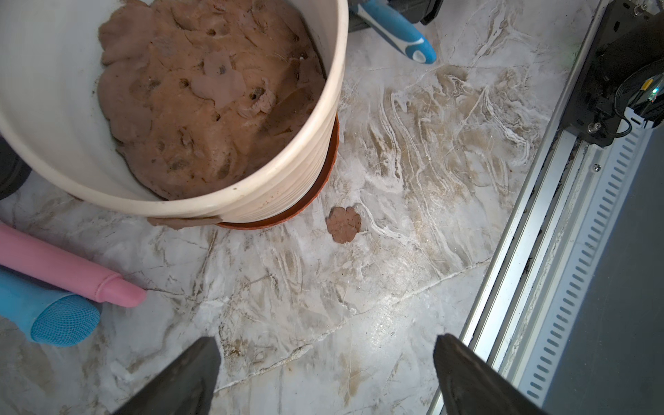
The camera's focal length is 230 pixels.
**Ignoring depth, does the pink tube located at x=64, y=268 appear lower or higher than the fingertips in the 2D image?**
The pink tube located at x=64, y=268 is higher in the 2D image.

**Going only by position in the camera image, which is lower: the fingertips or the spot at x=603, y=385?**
The spot at x=603, y=385 is lower in the camera image.

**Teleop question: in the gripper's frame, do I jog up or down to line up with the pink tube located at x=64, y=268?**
Shift down.

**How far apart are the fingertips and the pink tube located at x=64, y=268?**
I estimate 317mm.

